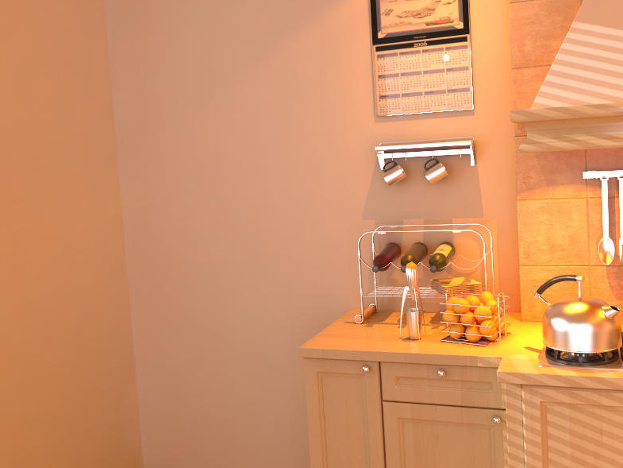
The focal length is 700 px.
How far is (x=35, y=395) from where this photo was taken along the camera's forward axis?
3020 millimetres

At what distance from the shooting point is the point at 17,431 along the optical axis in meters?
2.93

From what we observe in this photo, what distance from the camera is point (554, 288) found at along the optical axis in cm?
269

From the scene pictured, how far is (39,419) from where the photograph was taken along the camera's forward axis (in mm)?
3041

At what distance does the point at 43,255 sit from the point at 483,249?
6.08ft

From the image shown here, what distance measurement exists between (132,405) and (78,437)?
406 mm

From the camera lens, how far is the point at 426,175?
9.43ft

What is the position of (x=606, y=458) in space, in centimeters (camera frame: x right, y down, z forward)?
(89, 68, 213)

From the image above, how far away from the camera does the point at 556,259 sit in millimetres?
2671

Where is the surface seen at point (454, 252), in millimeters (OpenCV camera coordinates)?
(594, 75, 2919)

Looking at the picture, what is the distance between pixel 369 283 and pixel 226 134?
0.96m

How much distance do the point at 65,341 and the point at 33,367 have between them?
8.2 inches

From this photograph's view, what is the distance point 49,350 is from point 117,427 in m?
0.64

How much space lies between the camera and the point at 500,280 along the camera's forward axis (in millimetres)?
2910

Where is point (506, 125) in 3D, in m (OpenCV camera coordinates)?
(0.79, -0.44, 2.82)

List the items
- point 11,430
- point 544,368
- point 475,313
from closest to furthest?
point 544,368 → point 475,313 → point 11,430

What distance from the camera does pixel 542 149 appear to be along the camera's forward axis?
2.13 metres

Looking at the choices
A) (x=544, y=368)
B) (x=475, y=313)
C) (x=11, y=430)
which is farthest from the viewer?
(x=11, y=430)

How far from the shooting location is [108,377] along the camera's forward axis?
11.4 feet

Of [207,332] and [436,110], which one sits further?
[207,332]

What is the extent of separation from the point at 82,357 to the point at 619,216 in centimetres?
239

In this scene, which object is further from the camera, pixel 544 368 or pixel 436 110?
pixel 436 110

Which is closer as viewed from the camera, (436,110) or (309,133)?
(436,110)
